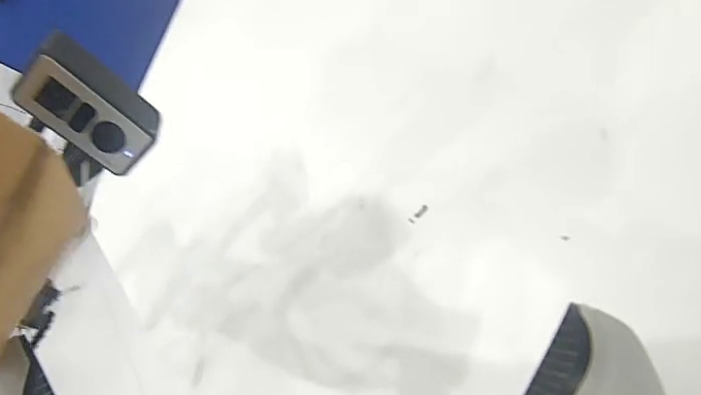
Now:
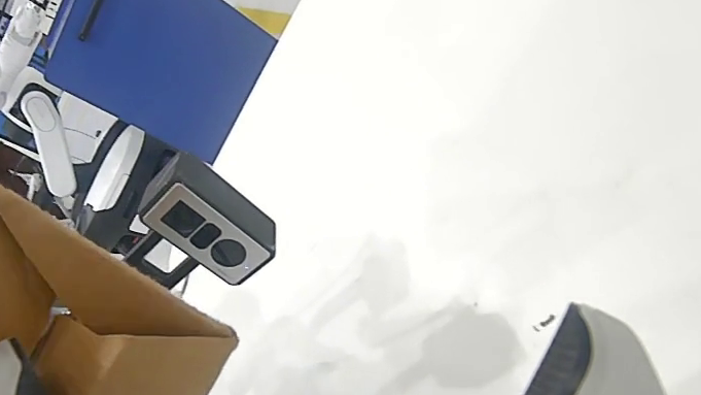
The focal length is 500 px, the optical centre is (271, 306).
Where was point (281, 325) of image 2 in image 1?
[194, 248]
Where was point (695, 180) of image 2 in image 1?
[548, 52]
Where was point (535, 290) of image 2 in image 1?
[414, 174]
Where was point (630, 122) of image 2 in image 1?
[495, 8]
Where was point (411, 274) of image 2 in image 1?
[309, 180]
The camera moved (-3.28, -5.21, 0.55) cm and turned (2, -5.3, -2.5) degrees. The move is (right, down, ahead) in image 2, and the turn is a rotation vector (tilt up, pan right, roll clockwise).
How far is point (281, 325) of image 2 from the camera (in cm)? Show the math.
Same point in image 1: (194, 248)
Lens distortion: small
With the camera's turn undone = (194, 248) rotated by (-2, 5.3, 2.5) degrees = (243, 264)
Disparity in y = 264 − 325 = -61 px
Pixels from centre = 264 − 306 = -42 px
Depth = (focal length × move down − pixels from centre × move ahead) ÷ disparity = (500 × (-5.21) − (-42) × 0.55) ÷ (-61) = (-2605 − (-23.1)) ÷ (-61) = -2581.9 ÷ (-61) = 42.3 cm
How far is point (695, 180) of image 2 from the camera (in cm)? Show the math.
Same point in image 1: (548, 52)
Lens distortion: small
With the camera's turn undone = (548, 52) rotated by (-2, 5.3, 2.5) degrees = (618, 73)
Disparity in y = 73 − 180 = -107 px
Pixels from centre = 73 − 306 = -233 px
Depth = (focal length × move down − pixels from centre × move ahead) ÷ disparity = (500 × (-5.21) − (-233) × 0.55) ÷ (-107) = (-2605 − (-128.15)) ÷ (-107) = -2476.85 ÷ (-107) = 23.1 cm
